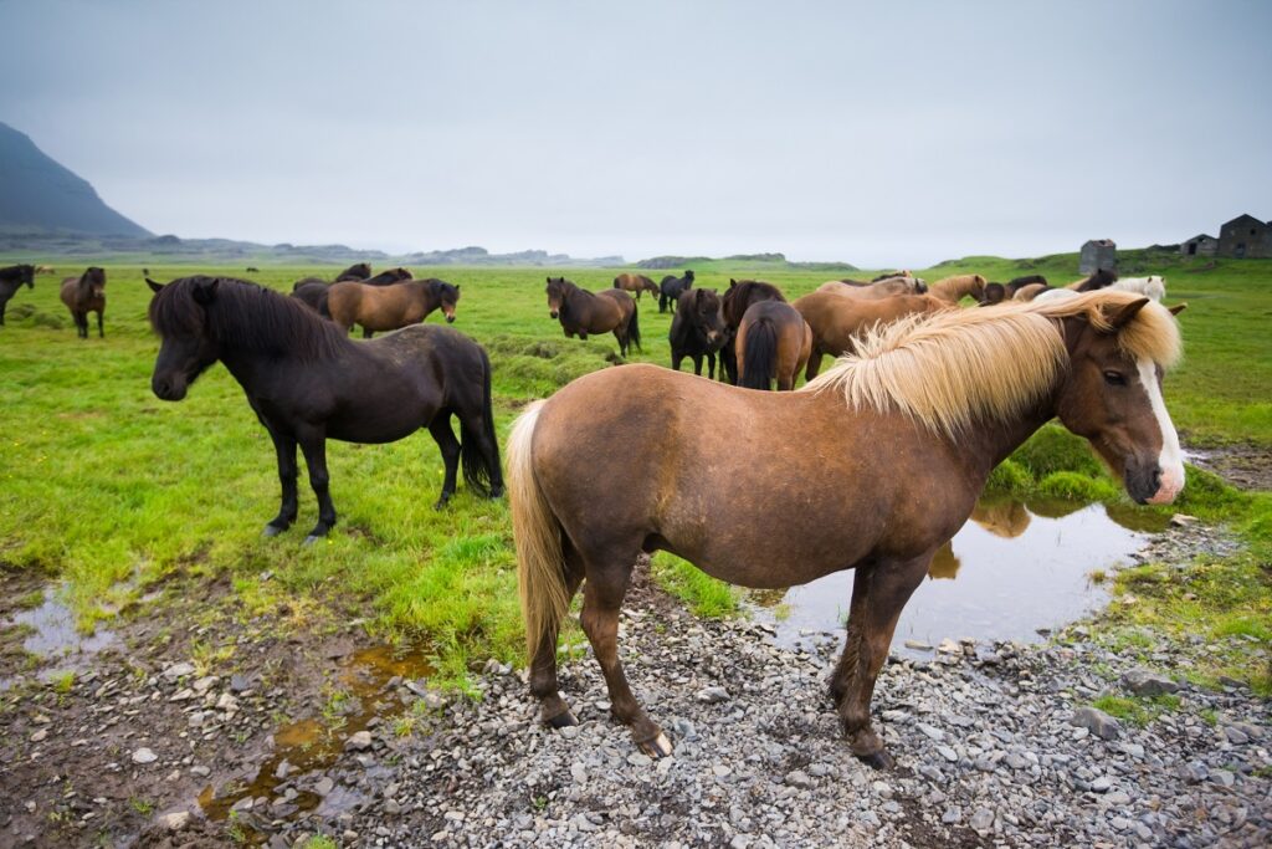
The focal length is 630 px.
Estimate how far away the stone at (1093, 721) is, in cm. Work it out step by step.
Opposite edges: (1075, 711), (1118, 732)
Physical size ≈ 27.5 cm
Size in the image = sqrt((1118 - 1075)^2 + (732 - 711)^2) = 48 px
Depth = focal length * physical size / size in the image = 630 * 27.5 / 48 = 360.9 cm
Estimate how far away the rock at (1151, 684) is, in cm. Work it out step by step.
Opposite edges: (1122, 678), (1178, 690)
Physical size ≈ 35.1 cm
Size in the image = sqrt((1178 - 1122)^2 + (690 - 678)^2) = 57 px
Depth = focal length * physical size / size in the image = 630 * 35.1 / 57 = 387.9 cm
